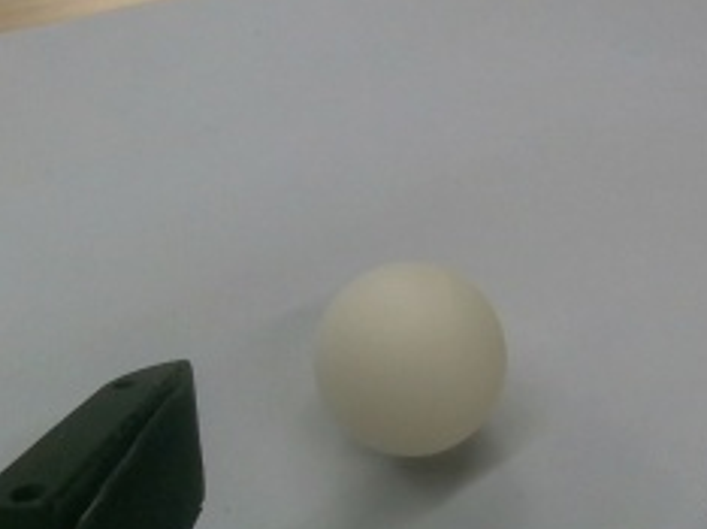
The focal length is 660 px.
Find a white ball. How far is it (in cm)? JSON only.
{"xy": [412, 346], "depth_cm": 12.2}
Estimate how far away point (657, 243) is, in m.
0.191
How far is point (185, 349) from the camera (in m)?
0.159
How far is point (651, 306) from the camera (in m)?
0.177
